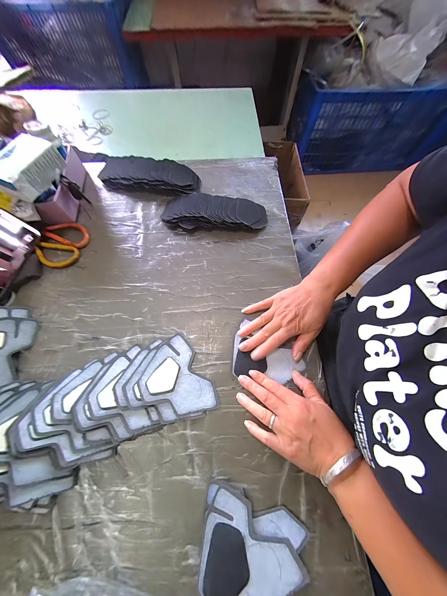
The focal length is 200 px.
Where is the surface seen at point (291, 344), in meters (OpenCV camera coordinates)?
(0.114, 0.079, 0.341)

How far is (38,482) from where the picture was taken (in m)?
0.254

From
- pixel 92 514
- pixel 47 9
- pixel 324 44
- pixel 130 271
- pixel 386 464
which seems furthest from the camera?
pixel 324 44

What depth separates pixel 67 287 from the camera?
0.383m

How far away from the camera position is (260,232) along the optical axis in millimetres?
433

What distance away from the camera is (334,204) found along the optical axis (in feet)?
5.229

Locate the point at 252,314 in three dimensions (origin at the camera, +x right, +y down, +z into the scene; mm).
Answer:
(52, 29, 366)

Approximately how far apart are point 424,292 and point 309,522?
0.309 meters

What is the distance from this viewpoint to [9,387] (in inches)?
11.11

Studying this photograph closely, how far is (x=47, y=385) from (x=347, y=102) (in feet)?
7.033

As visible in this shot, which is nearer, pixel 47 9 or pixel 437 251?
pixel 437 251

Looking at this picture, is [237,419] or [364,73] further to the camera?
[364,73]

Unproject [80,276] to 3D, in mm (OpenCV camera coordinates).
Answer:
(-278, -42, 391)

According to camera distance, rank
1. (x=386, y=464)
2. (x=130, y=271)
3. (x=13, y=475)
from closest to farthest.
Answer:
(x=386, y=464) < (x=13, y=475) < (x=130, y=271)

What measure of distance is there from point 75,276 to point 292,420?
44.5 centimetres

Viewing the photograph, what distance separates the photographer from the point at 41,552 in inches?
10.01

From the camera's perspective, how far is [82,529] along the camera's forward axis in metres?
0.260

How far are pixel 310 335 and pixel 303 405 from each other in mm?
106

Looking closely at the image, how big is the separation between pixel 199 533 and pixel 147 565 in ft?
0.232

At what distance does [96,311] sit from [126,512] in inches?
11.70

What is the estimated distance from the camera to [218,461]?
0.287 metres

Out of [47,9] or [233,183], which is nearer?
[233,183]

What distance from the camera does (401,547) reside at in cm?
18.8
